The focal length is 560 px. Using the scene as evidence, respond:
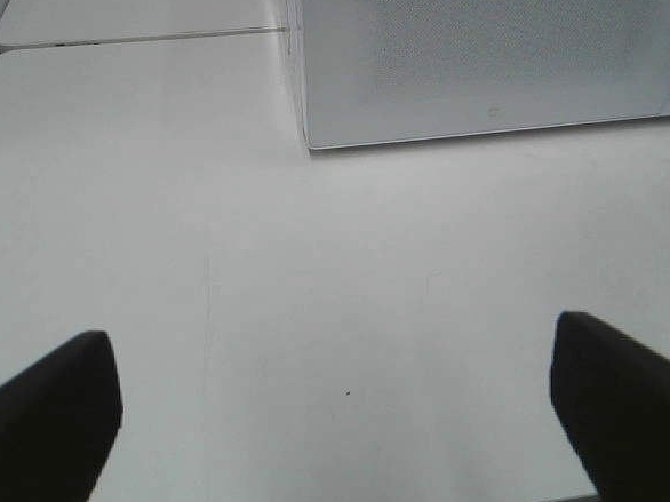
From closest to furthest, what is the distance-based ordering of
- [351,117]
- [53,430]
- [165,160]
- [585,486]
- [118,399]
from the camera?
[53,430] < [118,399] < [585,486] < [351,117] < [165,160]

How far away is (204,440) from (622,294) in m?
0.32

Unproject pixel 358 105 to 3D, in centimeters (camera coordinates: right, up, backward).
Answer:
(2.0, 12.7, -48.7)

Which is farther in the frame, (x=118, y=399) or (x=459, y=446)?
(x=459, y=446)

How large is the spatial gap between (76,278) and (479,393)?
31.7 centimetres

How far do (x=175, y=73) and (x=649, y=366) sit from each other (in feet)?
2.05

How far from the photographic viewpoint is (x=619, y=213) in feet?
1.58

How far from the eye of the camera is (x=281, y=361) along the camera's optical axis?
0.40 m

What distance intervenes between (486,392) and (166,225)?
0.29 metres

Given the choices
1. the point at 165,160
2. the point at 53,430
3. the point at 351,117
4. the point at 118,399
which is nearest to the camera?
the point at 53,430

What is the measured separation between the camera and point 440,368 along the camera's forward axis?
39.6 centimetres

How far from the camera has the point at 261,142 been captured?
55.3cm

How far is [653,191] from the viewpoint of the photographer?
0.50m

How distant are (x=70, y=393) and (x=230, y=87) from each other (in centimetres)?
55.5

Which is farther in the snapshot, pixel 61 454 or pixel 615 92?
pixel 615 92

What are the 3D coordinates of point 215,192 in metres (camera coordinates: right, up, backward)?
(-0.108, 0.053, -0.510)

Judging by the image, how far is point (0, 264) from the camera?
0.46m

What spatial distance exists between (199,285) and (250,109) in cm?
22.7

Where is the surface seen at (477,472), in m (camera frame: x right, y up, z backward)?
(0.086, -0.134, -0.352)

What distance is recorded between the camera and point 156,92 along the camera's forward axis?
610mm

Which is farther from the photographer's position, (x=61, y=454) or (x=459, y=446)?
(x=459, y=446)

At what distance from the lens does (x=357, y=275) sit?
0.45 meters

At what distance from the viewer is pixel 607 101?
1.741 ft
